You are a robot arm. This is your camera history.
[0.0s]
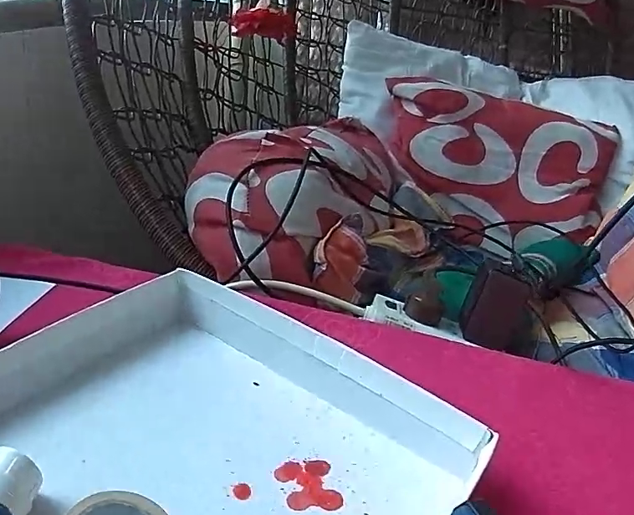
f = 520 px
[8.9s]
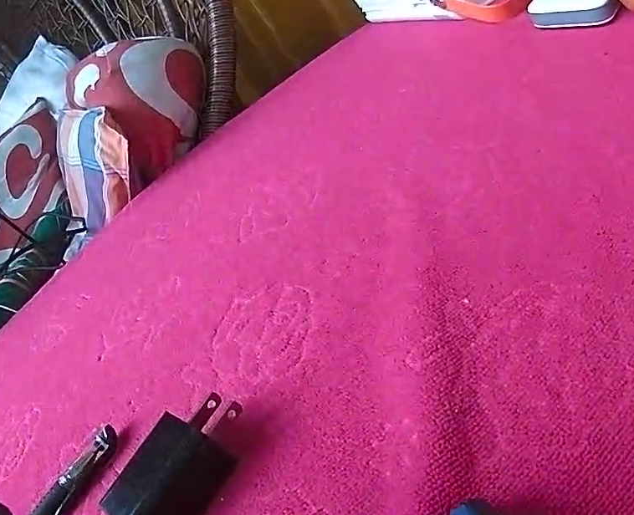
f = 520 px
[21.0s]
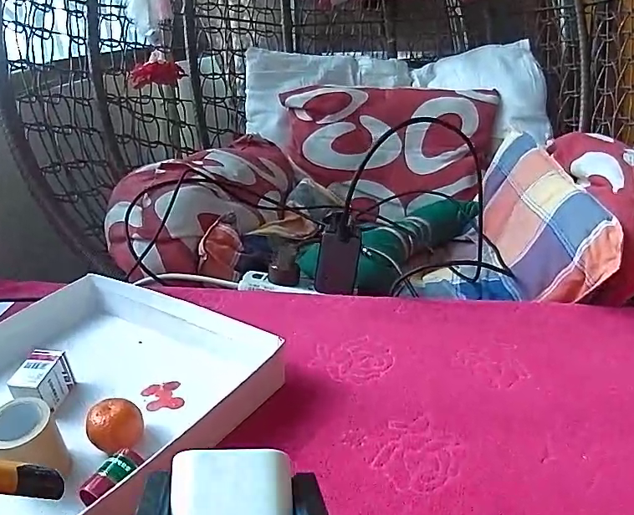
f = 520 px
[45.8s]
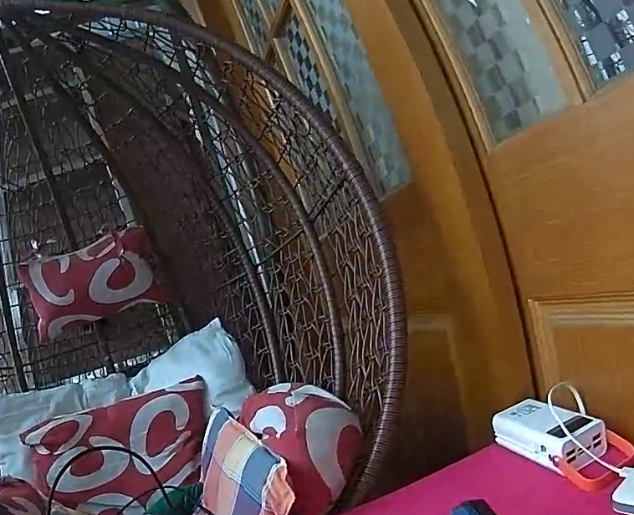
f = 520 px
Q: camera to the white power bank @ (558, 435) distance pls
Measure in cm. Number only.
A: 47.5
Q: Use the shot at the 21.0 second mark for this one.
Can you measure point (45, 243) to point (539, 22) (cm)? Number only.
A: 99.6
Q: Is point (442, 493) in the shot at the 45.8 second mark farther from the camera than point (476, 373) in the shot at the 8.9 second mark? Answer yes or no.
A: yes
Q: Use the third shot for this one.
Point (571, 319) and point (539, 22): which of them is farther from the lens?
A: point (539, 22)
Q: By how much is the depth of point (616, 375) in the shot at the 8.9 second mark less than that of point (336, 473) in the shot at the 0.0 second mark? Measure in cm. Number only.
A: 14.7
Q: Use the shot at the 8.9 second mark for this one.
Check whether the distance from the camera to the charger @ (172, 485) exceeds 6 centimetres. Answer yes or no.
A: yes
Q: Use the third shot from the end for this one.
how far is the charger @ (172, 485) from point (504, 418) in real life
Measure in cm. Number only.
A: 10.1
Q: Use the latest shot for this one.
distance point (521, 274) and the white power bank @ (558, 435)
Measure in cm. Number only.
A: 22.1
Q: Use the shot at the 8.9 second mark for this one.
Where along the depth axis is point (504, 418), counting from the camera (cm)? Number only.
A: 12.8
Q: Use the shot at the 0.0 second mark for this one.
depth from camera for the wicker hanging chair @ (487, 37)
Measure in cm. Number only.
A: 89.5
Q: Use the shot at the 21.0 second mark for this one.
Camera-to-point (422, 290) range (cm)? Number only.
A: 56.5
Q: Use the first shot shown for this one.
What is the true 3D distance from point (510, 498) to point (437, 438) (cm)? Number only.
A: 5.9
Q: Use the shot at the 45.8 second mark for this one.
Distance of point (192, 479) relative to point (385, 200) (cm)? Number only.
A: 58.5
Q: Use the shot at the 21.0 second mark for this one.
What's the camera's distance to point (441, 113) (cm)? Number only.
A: 85.0
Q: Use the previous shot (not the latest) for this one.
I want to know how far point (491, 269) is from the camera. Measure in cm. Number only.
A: 54.5
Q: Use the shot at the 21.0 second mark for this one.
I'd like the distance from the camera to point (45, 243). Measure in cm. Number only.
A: 83.2
